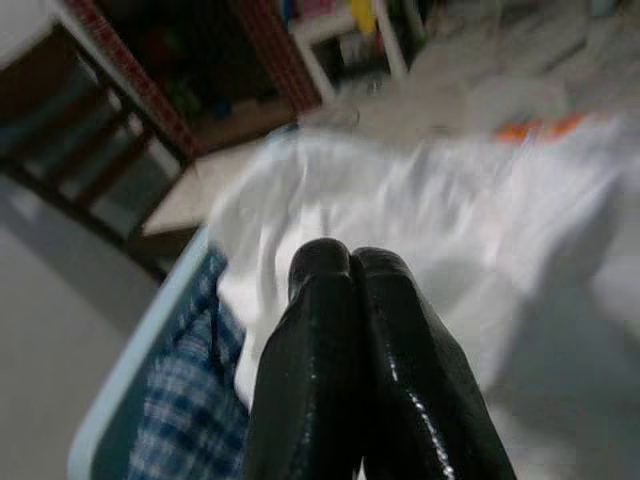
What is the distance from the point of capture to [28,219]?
2.869 feet

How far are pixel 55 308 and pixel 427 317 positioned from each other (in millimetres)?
1034

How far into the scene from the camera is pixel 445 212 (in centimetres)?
21.2

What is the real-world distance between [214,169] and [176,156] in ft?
0.61

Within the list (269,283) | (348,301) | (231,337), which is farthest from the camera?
(231,337)

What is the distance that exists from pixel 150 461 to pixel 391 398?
204 millimetres

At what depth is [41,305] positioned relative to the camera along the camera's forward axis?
870mm

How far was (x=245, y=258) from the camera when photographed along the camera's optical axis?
0.834 ft

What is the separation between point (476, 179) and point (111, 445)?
0.27m

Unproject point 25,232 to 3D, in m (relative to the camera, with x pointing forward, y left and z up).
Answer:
(0.868, 0.642, 0.014)

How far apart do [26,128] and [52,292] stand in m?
0.37

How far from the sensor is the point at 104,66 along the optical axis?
1031 millimetres

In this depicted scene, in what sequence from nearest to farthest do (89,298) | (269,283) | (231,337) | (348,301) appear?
1. (348,301)
2. (269,283)
3. (231,337)
4. (89,298)

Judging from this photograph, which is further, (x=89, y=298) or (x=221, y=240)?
(x=89, y=298)

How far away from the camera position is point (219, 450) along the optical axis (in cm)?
22.7

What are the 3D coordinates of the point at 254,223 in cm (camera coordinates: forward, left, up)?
(25.7, 4.3, 1.0)

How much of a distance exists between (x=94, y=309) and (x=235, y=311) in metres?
0.87

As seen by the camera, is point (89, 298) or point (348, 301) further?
point (89, 298)

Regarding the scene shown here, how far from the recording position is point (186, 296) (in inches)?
12.16

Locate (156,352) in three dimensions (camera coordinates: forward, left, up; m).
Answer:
(0.278, 0.114, -0.079)

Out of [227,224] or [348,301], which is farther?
[227,224]

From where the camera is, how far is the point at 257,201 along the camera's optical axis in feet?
0.81

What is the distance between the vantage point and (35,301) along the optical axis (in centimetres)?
86.2
